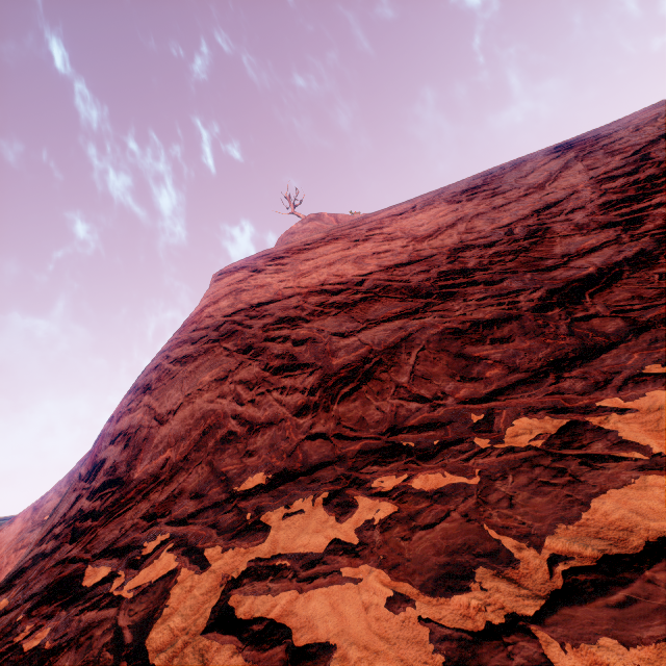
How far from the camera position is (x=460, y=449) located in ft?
8.16

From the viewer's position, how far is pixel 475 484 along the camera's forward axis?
2049 millimetres

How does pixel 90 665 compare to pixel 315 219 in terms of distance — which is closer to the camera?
pixel 90 665

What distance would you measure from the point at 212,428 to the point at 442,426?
3.00 m

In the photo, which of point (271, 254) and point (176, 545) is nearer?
point (176, 545)

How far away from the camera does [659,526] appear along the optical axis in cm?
132

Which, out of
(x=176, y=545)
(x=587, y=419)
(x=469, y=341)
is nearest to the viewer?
(x=587, y=419)

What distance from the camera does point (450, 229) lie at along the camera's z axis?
784 centimetres

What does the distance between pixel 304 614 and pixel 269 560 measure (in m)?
0.56

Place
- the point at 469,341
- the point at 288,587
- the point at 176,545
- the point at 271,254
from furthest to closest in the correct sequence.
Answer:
the point at 271,254, the point at 469,341, the point at 176,545, the point at 288,587

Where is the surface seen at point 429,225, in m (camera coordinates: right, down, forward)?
(2.48, -2.77, 8.58)

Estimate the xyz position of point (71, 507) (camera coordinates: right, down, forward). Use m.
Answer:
(-3.86, 2.57, 4.91)

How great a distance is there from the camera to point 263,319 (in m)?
6.45

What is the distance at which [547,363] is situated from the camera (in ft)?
9.91

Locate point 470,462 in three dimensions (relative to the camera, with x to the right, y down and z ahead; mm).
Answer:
(948, 891, 2289)

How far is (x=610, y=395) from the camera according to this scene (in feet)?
7.76

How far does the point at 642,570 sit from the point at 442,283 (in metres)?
4.73

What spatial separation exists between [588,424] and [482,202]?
774cm

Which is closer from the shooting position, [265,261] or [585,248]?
[585,248]

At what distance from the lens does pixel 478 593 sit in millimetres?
1336

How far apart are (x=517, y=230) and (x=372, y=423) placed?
5.25 m

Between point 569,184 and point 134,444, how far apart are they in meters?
9.62

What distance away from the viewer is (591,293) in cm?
371
